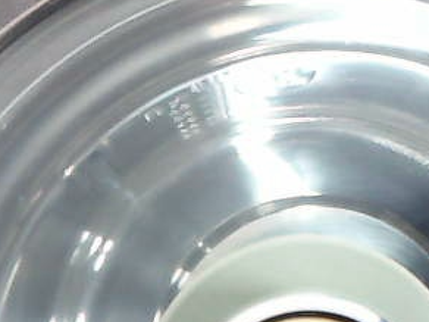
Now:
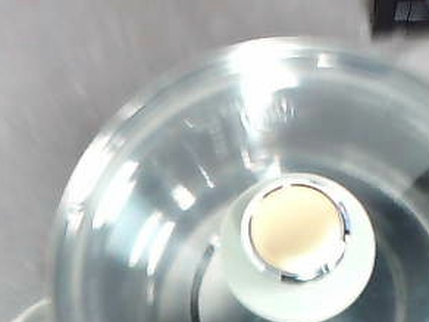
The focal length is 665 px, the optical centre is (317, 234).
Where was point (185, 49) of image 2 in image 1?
out of view
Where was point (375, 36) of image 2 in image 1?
out of view
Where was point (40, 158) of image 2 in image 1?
out of view
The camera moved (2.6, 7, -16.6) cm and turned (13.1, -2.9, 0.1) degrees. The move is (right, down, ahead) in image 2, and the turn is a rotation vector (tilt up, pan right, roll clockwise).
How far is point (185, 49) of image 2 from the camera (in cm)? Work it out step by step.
Same point in image 1: out of view, so can't triangulate
Depth ≈ 52.3 cm
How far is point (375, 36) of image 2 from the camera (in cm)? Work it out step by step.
Same point in image 1: out of view, so can't triangulate
Depth ≈ 52.7 cm
